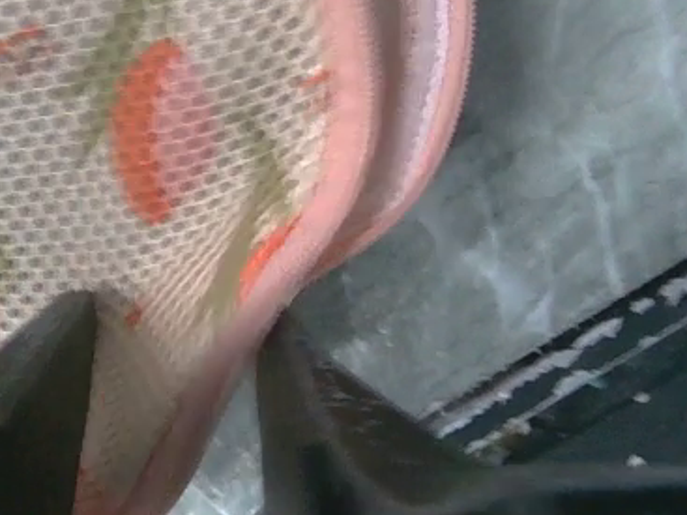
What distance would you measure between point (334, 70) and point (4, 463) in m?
0.078

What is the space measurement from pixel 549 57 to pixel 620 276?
5.3cm

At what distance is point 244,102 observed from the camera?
0.131 metres

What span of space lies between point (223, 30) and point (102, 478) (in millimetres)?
81

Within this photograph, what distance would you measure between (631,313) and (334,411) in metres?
0.128

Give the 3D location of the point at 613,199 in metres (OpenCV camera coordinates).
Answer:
(0.060, -0.014, 0.196)

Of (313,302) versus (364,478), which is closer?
(364,478)

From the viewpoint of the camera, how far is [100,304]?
0.147 m

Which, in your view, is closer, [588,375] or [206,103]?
[206,103]

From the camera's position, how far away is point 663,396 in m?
0.206

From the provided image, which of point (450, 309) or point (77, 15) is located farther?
point (450, 309)

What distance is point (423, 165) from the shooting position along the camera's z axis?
13.7 cm

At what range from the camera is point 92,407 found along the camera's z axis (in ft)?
0.465

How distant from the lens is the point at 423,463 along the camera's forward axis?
78mm

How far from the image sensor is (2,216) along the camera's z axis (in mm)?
134

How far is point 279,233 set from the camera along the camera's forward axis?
0.419 ft

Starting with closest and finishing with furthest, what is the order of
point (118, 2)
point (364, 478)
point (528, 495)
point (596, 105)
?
point (528, 495) < point (364, 478) < point (118, 2) < point (596, 105)

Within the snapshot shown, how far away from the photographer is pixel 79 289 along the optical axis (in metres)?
0.139

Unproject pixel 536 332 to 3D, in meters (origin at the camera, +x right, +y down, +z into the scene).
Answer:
(0.044, 0.017, 0.202)

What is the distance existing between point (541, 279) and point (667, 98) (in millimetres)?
49

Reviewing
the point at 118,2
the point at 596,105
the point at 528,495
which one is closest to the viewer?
the point at 528,495

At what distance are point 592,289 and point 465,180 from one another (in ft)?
0.129

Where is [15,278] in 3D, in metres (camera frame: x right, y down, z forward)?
(-0.059, 0.004, 0.139)
